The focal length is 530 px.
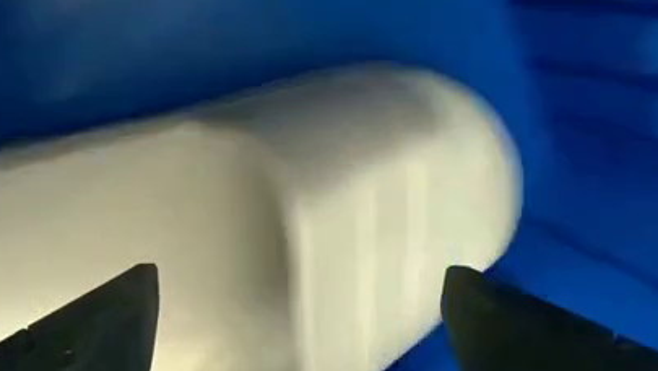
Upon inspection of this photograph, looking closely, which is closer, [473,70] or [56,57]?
[56,57]

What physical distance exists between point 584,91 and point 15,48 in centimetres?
19.9

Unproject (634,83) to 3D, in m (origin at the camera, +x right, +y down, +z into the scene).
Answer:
(0.105, -0.035, 0.196)

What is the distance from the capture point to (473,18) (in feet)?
0.703

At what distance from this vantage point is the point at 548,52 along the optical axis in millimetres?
212

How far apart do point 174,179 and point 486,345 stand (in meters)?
0.093

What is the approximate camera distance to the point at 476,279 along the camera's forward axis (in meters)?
0.099

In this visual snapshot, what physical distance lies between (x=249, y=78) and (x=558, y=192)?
161mm

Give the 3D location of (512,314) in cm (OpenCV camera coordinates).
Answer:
(2.8, 2.0, 8.6)

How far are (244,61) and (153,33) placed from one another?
31 mm

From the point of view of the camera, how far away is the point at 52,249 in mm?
132

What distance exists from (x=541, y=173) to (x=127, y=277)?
22.0 centimetres

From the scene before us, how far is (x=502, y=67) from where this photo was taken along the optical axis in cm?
23.1

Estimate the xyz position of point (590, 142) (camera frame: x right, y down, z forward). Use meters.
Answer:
(0.109, -0.018, 0.237)

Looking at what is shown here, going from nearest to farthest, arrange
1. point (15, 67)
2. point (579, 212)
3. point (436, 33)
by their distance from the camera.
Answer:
1. point (15, 67)
2. point (436, 33)
3. point (579, 212)

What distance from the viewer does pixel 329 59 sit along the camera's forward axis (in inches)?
7.37

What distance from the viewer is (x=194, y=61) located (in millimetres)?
161

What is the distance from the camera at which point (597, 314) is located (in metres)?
0.222

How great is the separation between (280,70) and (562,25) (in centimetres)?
10.1

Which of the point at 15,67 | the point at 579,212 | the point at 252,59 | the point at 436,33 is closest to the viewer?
the point at 15,67

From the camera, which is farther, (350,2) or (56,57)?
(350,2)

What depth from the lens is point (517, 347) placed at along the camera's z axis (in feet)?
0.277

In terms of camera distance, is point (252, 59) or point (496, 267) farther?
point (496, 267)
